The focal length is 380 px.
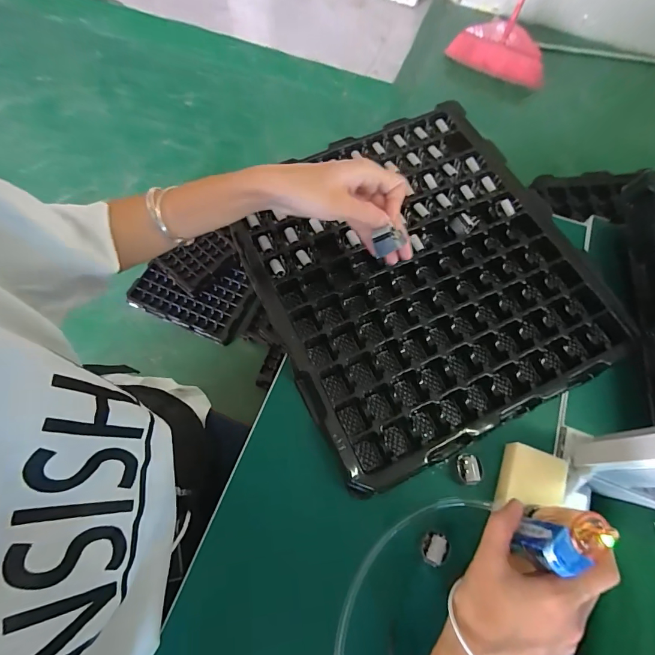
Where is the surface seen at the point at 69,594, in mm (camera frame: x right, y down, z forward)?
(-152, 157, 224)

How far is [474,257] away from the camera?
0.451 metres

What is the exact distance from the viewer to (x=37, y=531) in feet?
0.729

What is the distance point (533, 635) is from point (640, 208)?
449 millimetres

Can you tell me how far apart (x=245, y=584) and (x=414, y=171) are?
51.0cm

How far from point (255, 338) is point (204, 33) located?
1.675m

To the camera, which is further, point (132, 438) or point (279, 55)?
point (279, 55)

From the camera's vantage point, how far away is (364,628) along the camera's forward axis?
324mm

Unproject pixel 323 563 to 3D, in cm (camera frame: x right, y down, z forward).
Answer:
(-0.5, 23.9, 38.5)

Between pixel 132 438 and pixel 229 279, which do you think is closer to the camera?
pixel 132 438

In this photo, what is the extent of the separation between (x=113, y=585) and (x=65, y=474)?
0.088 meters

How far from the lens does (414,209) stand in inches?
18.79

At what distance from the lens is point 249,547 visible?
0.391m

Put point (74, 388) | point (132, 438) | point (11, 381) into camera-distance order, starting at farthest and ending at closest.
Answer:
point (132, 438) → point (74, 388) → point (11, 381)

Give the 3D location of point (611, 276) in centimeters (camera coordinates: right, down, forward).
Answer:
(33.8, -6.1, 45.2)

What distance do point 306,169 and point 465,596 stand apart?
36.4 cm

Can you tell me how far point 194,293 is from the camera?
1.243 metres

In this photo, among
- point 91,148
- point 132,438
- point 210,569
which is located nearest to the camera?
point 132,438

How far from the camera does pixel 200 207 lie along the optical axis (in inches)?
13.79

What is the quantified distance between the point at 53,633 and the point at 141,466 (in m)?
0.104

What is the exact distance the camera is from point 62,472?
0.781 ft

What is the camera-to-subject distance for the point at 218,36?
181.9 cm

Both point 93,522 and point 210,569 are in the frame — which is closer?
point 93,522
